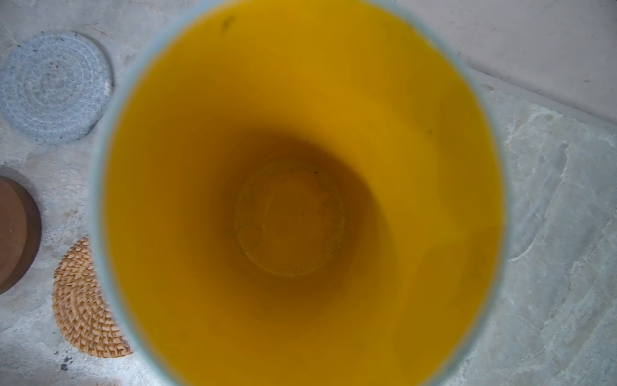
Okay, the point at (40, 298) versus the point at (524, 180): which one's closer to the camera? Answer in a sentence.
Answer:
Pretty sure it's the point at (40, 298).
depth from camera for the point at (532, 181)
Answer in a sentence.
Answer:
Its depth is about 22.8 centimeters.
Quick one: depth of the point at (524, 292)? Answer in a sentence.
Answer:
It's 21.4 centimeters away.
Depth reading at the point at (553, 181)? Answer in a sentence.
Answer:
It's about 22.9 centimeters away.
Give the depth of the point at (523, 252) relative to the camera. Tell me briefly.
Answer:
21.9 centimeters, roughly.
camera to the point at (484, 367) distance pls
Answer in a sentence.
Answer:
It's 20.4 centimeters away.
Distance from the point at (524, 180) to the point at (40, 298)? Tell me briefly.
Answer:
roughly 48.4 centimeters
